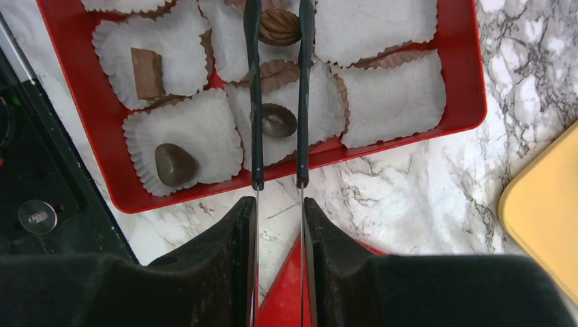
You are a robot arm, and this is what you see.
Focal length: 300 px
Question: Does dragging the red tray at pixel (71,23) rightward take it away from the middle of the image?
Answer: no

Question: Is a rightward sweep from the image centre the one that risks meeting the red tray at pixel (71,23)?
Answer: no

